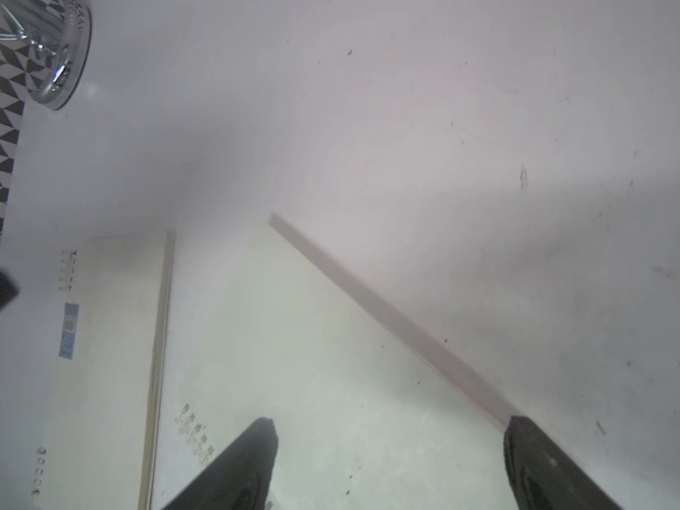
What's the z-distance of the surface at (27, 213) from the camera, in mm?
It's 458 millimetres away.
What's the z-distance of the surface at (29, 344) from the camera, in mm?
It's 392 millimetres away.
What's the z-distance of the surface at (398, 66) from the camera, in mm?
It's 164 millimetres away.
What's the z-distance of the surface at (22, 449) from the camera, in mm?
It's 368 millimetres away.
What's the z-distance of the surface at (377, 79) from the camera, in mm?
It's 170 millimetres away.
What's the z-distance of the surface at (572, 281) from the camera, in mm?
It's 111 millimetres away.
